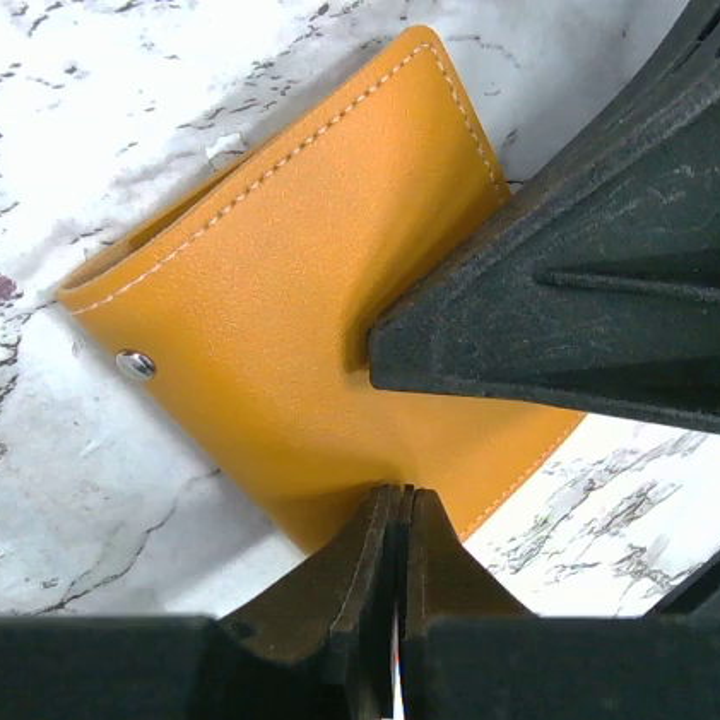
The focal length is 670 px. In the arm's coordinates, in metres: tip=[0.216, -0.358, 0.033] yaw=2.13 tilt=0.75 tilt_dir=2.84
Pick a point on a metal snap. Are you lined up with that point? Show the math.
Metal snap: at (135, 365)
Where the gripper would land if lowered vertically: (360, 470)
Offset right in the image ≈ -0.047 m
Offset up in the image ≈ 0.039 m
Image right, in the arm's axes = (cos(yaw), sin(yaw)) = (cos(2.13), sin(2.13)) = (-0.531, 0.848)
Image up, in the arm's axes = (-sin(yaw), cos(yaw)) = (-0.848, -0.531)
Move = offset right × image right + offset up × image up = -0.047 × (-0.531, 0.848) + 0.039 × (-0.848, -0.531) = (-0.008, -0.061) m
New position = tip + move = (0.216, -0.358) + (-0.008, -0.061) = (0.208, -0.419) m
Length of the move = √((-0.008)² + (-0.061)²) = 0.062 m
Lined up (within 0.02 m)? 0.062 ≥ 0.02, so no
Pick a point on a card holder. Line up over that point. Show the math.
Card holder: at (293, 324)
Where the gripper would land if lowered vertically: (360, 470)
Offset right in the image ≈ -0.021 m
Offset up in the image ≈ 0.044 m
Image right, in the arm's axes = (cos(yaw), sin(yaw)) = (cos(2.13), sin(2.13)) = (-0.531, 0.848)
Image up, in the arm's axes = (-sin(yaw), cos(yaw)) = (-0.848, -0.531)
Move = offset right × image right + offset up × image up = -0.021 × (-0.531, 0.848) + 0.044 × (-0.848, -0.531) = (-0.026, -0.041) m
New position = tip + move = (0.216, -0.358) + (-0.026, -0.041) = (0.190, -0.399) m
Length of the move = √((-0.026)² + (-0.041)²) = 0.049 m
Lined up before the move (within 0.02 m)? 0.049 ≥ 0.02, so no
